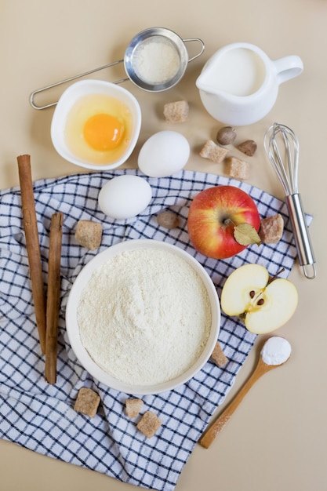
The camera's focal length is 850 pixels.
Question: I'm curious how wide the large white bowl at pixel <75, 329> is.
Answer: The true width of the large white bowl at pixel <75, 329> is 15.6 cm.

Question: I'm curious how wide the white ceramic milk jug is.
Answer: The true width of the white ceramic milk jug is 10.8 cm.

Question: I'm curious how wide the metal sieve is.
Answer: The true width of the metal sieve is 5.7 cm.

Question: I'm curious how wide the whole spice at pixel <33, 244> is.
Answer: The true width of the whole spice at pixel <33, 244> is 1.3 cm.

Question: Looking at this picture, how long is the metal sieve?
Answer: The longest side of the metal sieve is approximately 19.0 cm.

